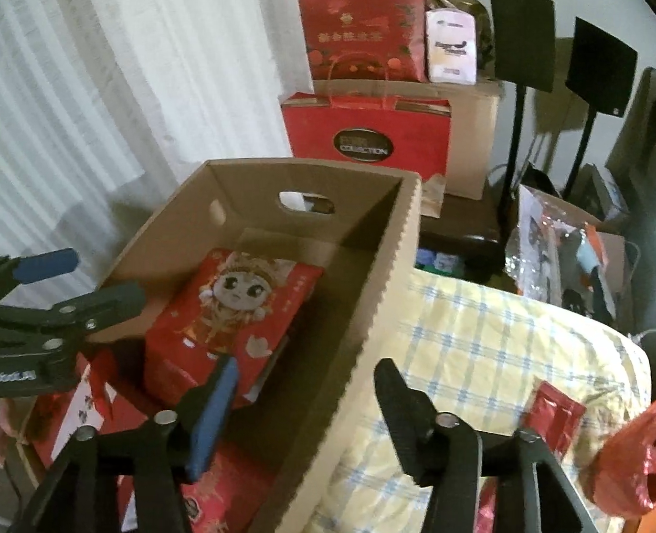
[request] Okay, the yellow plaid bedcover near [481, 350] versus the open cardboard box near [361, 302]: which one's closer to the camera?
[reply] the open cardboard box
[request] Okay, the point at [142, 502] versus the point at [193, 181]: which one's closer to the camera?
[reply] the point at [142, 502]
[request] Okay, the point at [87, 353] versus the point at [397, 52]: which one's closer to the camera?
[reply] the point at [87, 353]
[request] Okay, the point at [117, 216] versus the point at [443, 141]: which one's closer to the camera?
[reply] the point at [117, 216]
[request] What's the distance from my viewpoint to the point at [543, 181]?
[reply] about 668 millimeters
